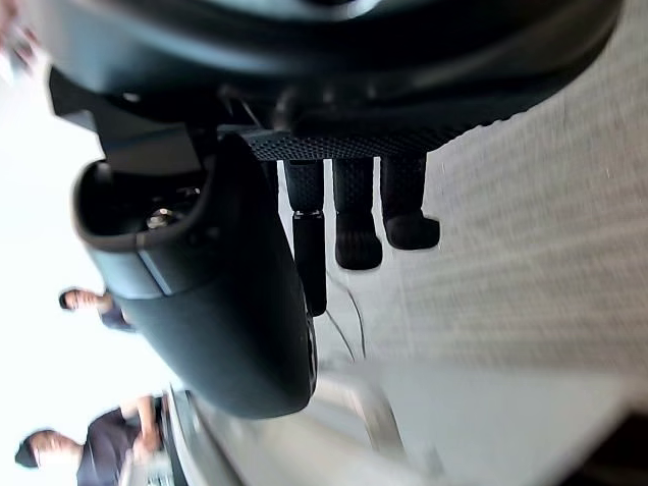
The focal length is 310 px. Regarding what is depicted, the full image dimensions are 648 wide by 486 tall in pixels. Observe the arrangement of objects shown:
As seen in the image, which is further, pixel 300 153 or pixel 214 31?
pixel 300 153

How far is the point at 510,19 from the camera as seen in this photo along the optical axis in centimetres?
4.4

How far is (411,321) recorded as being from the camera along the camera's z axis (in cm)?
92.5

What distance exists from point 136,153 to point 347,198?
93mm

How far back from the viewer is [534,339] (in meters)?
0.624

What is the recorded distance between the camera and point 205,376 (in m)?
0.061

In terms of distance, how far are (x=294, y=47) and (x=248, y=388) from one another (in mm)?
63

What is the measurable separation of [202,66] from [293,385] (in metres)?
0.066

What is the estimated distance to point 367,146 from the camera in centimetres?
7.7

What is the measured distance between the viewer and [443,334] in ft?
2.673

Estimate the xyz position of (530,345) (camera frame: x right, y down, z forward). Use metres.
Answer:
(0.424, 0.212, 0.629)

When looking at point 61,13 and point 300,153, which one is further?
point 300,153

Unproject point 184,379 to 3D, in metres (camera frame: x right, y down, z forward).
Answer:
(-0.028, 0.028, 0.063)

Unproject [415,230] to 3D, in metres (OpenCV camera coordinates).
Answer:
(0.036, -0.005, 0.121)

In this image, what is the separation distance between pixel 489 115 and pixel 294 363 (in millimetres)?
66

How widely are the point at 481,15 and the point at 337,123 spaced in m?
0.028

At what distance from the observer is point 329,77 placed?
50mm

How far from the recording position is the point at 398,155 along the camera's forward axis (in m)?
0.097

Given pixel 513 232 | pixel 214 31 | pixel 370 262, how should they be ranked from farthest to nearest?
pixel 513 232, pixel 370 262, pixel 214 31

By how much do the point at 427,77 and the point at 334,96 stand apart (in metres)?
0.016

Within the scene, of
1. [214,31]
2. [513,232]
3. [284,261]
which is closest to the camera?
[214,31]

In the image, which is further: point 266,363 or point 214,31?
point 266,363

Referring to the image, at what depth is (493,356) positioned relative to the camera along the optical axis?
2.273ft
